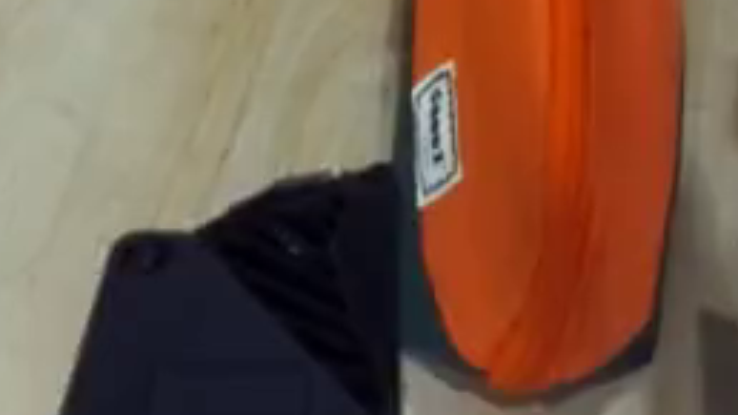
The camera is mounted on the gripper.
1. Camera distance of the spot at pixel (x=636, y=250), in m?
It's about 0.256m away.
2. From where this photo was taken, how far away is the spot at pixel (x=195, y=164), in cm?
Depth: 33.0cm.
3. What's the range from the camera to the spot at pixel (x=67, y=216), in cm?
Roughly 32.1cm.
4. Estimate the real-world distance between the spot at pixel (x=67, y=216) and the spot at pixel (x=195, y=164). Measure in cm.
approx 4.1cm
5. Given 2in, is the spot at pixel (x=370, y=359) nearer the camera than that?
no
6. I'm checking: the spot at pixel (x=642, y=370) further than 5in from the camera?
yes
